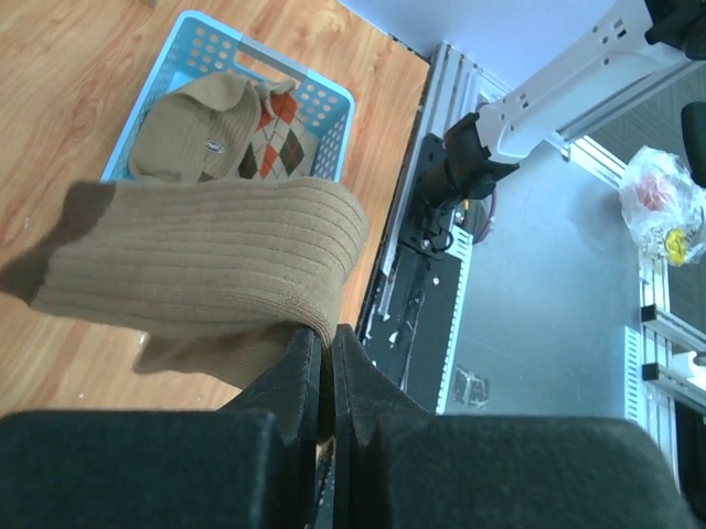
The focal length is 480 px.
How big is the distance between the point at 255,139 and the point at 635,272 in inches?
29.23

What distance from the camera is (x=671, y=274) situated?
37.20 inches

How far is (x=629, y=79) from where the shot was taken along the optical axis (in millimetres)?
432

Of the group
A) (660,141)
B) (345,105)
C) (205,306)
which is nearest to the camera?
(205,306)

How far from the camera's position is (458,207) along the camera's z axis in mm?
718

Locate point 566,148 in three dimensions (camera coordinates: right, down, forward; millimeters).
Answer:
(396, -217, 903)

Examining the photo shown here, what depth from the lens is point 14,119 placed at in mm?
451

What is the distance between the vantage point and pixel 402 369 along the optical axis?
577 millimetres

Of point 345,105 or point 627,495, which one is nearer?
point 627,495

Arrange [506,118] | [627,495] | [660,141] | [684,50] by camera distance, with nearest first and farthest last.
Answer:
[627,495], [684,50], [506,118], [660,141]

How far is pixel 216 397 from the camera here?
0.46 metres

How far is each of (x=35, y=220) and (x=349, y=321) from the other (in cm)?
34.0

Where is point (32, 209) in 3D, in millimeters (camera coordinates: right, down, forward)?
(-304, -52, 434)

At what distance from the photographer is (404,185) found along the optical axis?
2.200 feet

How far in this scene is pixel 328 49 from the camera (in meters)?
0.69

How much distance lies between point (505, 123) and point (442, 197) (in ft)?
0.47

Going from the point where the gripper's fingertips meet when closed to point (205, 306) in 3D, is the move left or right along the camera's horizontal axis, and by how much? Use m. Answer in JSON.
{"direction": "left", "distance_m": 0.044}

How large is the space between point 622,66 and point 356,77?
1.238 ft

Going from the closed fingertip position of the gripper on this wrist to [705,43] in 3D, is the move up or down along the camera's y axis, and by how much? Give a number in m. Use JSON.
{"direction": "up", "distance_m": 0.189}

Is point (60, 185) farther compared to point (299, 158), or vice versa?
point (299, 158)

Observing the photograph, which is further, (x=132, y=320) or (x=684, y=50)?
(x=684, y=50)

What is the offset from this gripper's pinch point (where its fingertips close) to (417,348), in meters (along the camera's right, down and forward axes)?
(0.086, 0.085, 0.447)

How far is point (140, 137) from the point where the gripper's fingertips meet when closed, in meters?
0.41

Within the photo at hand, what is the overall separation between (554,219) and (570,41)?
288mm

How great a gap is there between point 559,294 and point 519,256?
9.5 cm

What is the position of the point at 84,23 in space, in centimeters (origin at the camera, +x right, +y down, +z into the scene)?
(-30.2, -27.0, 51.8)

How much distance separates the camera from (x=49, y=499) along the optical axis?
0.096ft
